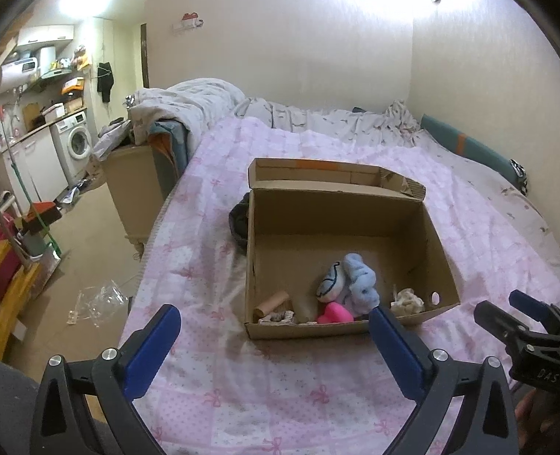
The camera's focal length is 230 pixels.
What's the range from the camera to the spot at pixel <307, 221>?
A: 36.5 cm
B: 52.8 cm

A

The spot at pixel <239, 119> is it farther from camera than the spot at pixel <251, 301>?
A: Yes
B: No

A

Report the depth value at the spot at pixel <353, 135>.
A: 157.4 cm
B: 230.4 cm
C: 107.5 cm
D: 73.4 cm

C

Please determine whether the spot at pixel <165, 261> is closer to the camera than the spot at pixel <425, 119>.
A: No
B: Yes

B

